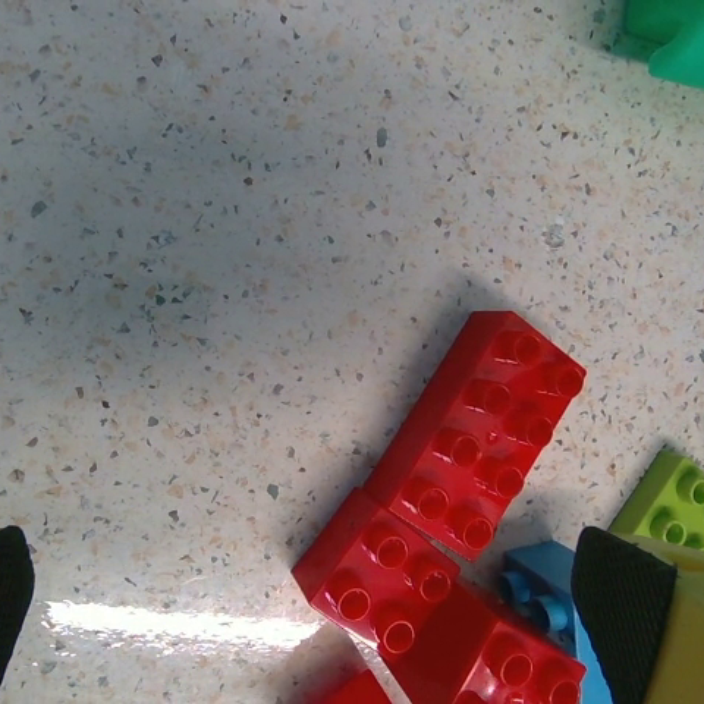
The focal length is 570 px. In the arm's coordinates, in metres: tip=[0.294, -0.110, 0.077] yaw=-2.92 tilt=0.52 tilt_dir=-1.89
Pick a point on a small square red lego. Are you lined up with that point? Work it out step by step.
Small square red lego: at (475, 653)
Going straight down, the gripper lands at: (236, 467)
Gap right in the image: about 0.052 m
Gap up in the image: about -0.041 m
Image right, in the arm's axes = (cos(yaw), sin(yaw)) = (cos(-2.92), sin(-2.92)) = (-0.976, -0.220)
Image up, in the arm's axes = (-sin(yaw), cos(yaw)) = (0.220, -0.976)
Move = gap right * image right + gap up * image up = 0.052 * (-0.976, -0.220) + (-0.041) * (0.220, -0.976) = (-0.060, 0.029) m
Goal = tip + move = (0.294, -0.110) + (-0.060, 0.029) = (0.234, -0.081) m
Distance to move = sqrt((-0.060)^2 + 0.029^2) = 0.067 m
Lined up (within 0.02 m)? 0.067 >= 0.02, so no
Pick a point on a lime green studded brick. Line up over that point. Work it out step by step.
Lime green studded brick: at (678, 506)
Going straight down, the gripper lands at: (236, 467)
Gap right in the image: about 0.142 m
Gap up in the image: about -0.020 m
Image right, in the arm's axes = (cos(yaw), sin(yaw)) = (cos(-2.92), sin(-2.92)) = (-0.976, -0.220)
Image up, in the arm's axes = (-sin(yaw), cos(yaw)) = (0.220, -0.976)
Move = gap right * image right + gap up * image up = 0.142 * (-0.976, -0.220) + (-0.020) * (0.220, -0.976) = (-0.143, -0.012) m
Goal = tip + move = (0.294, -0.110) + (-0.143, -0.012) = (0.151, -0.122) m
Distance to move = sqrt((-0.143)^2 + (-0.012)^2) = 0.144 m
Lined up before moving (within 0.02 m)? 0.144 >= 0.02, so no
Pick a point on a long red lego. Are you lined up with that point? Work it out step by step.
Long red lego: at (465, 448)
Going straight down, the gripper lands at: (236, 467)
Gap right in the image: about 0.058 m
Gap up in the image: about 0.005 m
Image right, in the arm's axes = (cos(yaw), sin(yaw)) = (cos(-2.92), sin(-2.92)) = (-0.976, -0.220)
Image up, in the arm's axes = (-sin(yaw), cos(yaw)) = (0.220, -0.976)
Move = gap right * image right + gap up * image up = 0.058 * (-0.976, -0.220) + 0.005 * (0.220, -0.976) = (-0.056, -0.018) m
Goal = tip + move = (0.294, -0.110) + (-0.056, -0.018) = (0.238, -0.128) m
Distance to move = sqrt((-0.056)^2 + (-0.018)^2) = 0.059 m
Lined up (within 0.02 m)? 0.059 >= 0.02, so no
